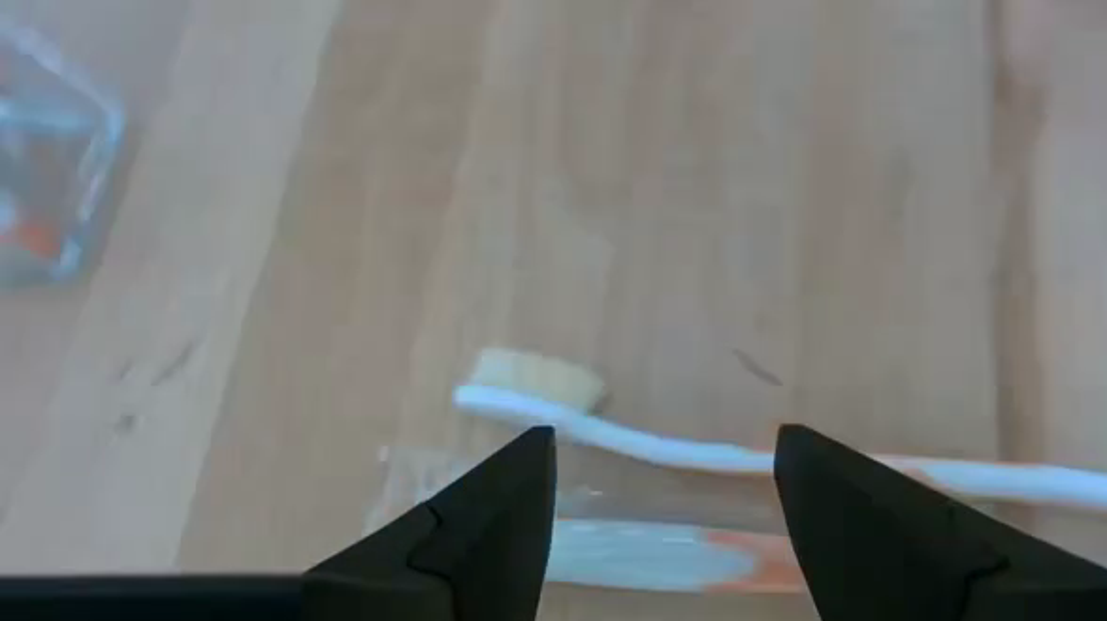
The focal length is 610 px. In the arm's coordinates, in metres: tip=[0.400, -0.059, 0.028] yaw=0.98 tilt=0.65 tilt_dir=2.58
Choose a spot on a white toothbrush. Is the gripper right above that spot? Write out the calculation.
White toothbrush: at (680, 446)
Where the gripper would land: (655, 464)
Offset right in the picture ≈ 0.006 m
Offset up in the picture ≈ 0.004 m
Picture right, in the arm's axes = (cos(yaw), sin(yaw)) = (cos(0.98), sin(0.98)) = (0.557, 0.830)
Picture up, in the arm's axes = (-sin(yaw), cos(yaw)) = (-0.830, 0.557)
Move = offset right × picture right + offset up × picture up = 0.006 × (0.557, 0.830) + 0.004 × (-0.830, 0.557) = (0.000, 0.007) m
Target = tip + move = (0.400, -0.059) + (0.000, 0.007) = (0.400, -0.052) m
Length of the move = √(0.000² + 0.007²) = 0.007 m
Lined up (within 0.02 m)? 0.007 < 0.02, so yes
